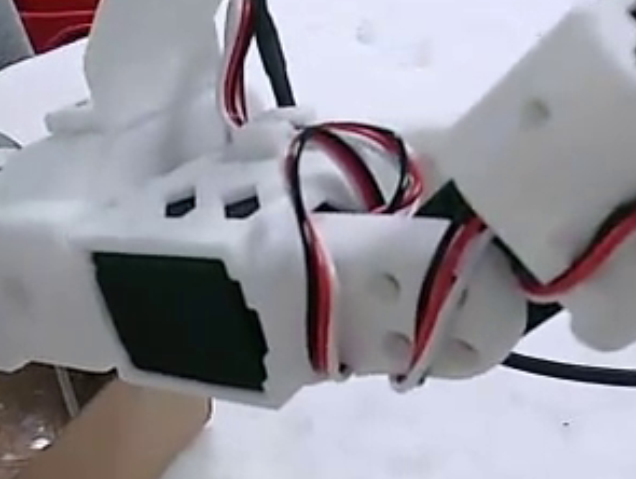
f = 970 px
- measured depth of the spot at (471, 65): 0.549 m.
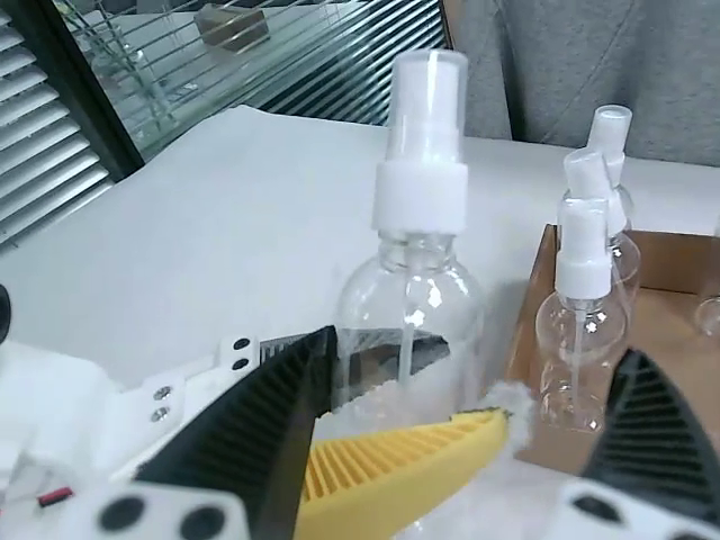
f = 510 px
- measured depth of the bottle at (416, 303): 0.113 m.
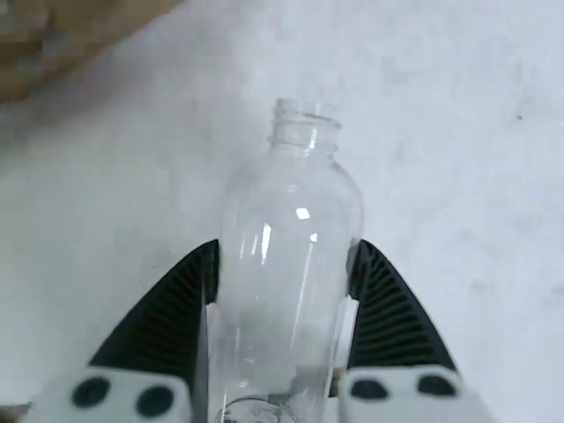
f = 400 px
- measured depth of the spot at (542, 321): 0.196 m.
